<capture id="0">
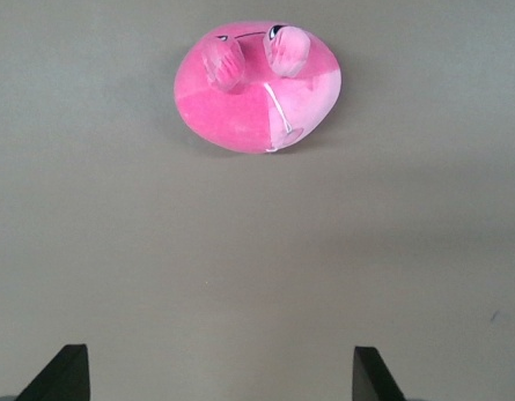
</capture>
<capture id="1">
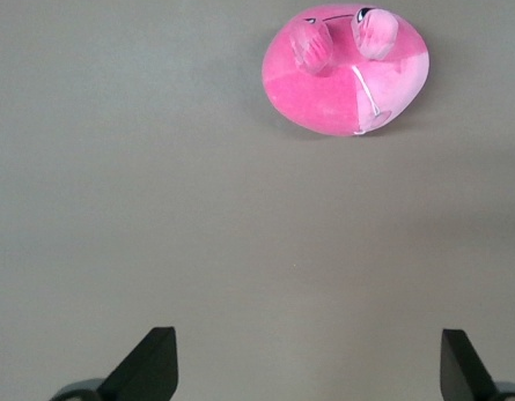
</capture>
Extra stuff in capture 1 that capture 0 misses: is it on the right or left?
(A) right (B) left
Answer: (B) left
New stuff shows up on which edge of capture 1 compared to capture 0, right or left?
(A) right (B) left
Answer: (B) left
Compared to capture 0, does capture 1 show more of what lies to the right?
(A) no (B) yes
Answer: (A) no
